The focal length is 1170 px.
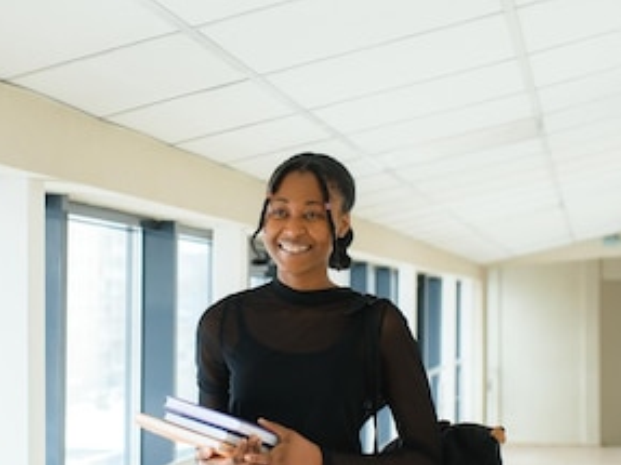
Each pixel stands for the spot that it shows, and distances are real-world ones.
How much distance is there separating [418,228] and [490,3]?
3.88 metres

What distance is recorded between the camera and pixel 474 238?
7.29 meters

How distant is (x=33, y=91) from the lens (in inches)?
78.5

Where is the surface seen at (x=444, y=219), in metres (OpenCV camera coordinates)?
(0.63, -0.06, 5.67)

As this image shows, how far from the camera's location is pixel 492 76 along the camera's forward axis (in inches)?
105

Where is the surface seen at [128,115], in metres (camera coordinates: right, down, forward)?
(-0.36, -0.23, 2.29)

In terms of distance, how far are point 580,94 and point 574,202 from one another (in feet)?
10.2

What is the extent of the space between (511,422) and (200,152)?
26.4ft

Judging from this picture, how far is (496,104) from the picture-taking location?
118 inches

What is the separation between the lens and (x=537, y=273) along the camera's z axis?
1059 centimetres

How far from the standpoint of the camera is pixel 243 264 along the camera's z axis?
135 inches

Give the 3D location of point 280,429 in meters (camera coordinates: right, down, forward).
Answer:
(-0.03, 0.20, 1.20)

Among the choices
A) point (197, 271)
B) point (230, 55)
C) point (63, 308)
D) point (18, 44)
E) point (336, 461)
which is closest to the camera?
point (336, 461)

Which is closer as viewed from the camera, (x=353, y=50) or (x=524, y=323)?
(x=353, y=50)

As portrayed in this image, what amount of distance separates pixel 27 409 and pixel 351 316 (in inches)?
38.3

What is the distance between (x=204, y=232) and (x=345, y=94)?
3.87 ft

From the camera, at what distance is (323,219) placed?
1347 mm

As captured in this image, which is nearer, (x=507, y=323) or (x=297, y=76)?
(x=297, y=76)

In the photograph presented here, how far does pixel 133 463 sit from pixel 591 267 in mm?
7865

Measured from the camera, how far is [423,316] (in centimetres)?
796

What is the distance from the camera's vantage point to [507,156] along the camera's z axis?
3.97 metres

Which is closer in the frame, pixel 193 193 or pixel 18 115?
pixel 18 115

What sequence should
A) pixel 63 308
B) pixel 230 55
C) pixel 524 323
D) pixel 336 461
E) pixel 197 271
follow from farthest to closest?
pixel 524 323 → pixel 197 271 → pixel 63 308 → pixel 230 55 → pixel 336 461
